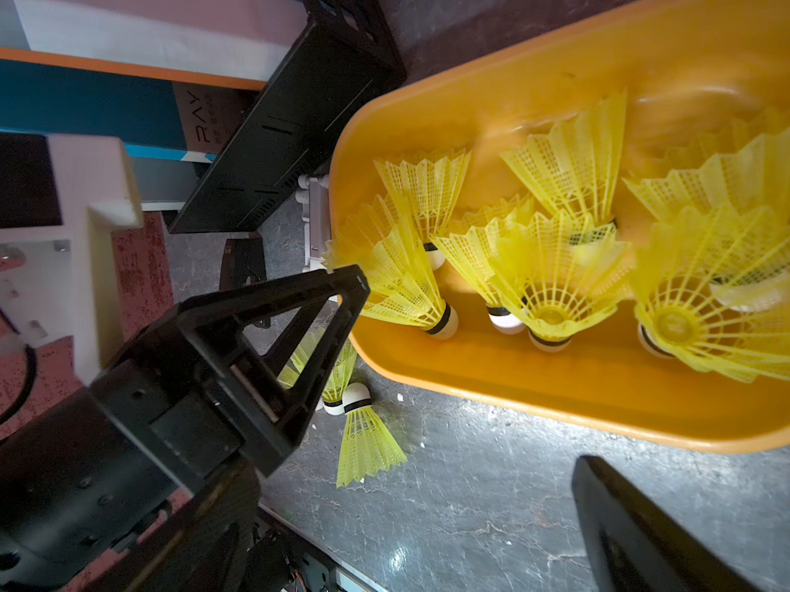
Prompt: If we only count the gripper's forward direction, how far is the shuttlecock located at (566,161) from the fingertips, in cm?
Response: 10.4 cm.

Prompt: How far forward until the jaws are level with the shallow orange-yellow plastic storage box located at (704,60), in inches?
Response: 4.3 in.

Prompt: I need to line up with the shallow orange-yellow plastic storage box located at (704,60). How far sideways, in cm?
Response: Right: 12.5 cm.

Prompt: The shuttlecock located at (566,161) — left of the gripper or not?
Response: No.

